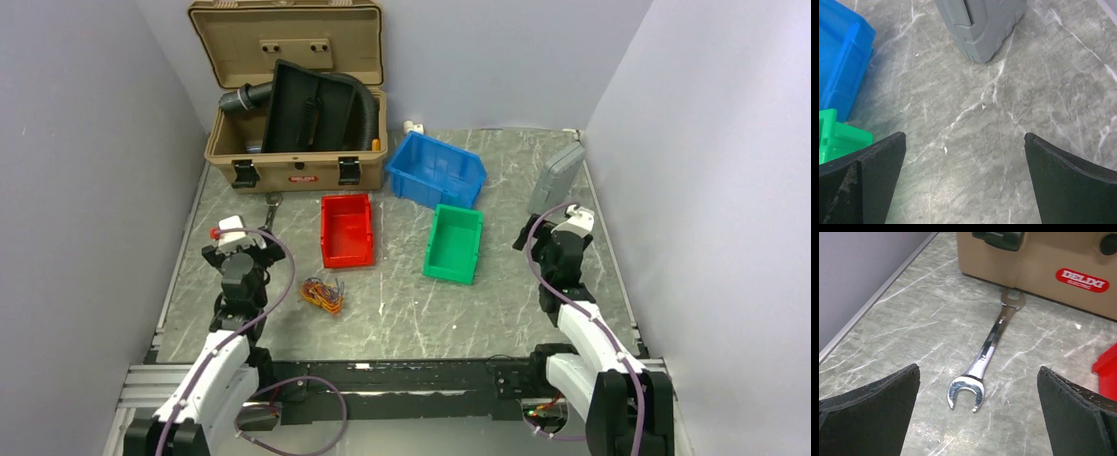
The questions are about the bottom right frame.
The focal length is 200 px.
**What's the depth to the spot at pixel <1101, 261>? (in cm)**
24.8 cm

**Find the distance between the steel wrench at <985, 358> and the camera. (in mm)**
286 mm

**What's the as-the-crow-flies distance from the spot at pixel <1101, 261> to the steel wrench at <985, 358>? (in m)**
0.202 m

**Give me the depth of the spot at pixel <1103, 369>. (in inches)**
10.3 in

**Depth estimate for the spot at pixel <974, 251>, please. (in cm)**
31.5 cm

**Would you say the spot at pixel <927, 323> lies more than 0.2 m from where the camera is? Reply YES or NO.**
YES

